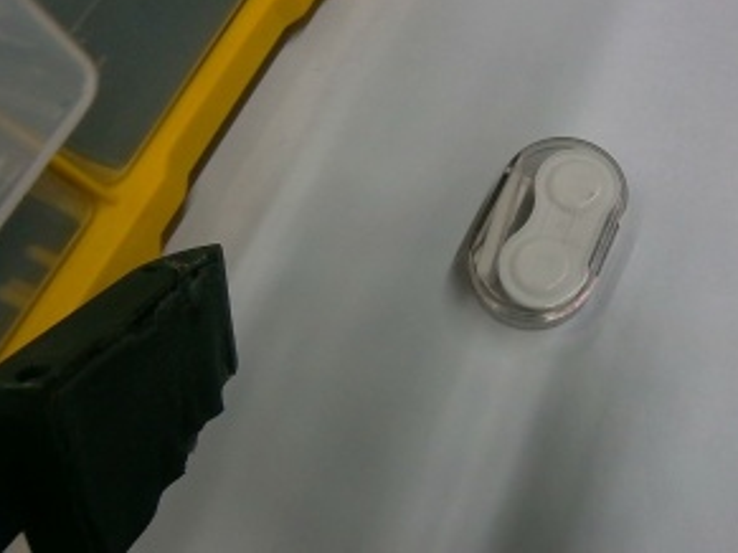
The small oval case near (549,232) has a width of 4.0 centimetres.
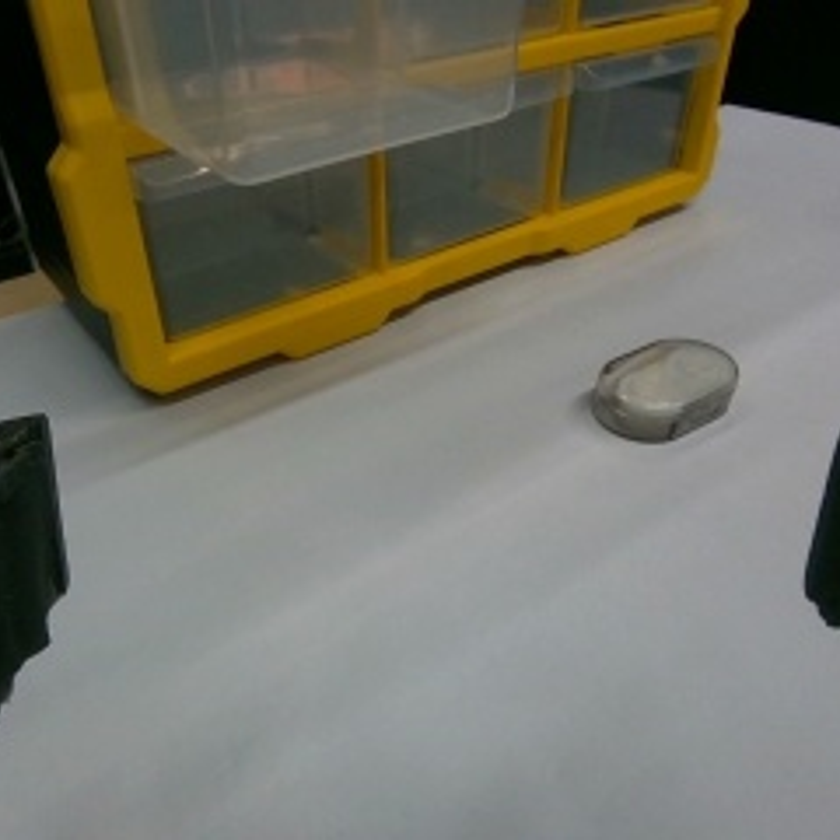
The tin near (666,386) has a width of 5.9 centimetres.
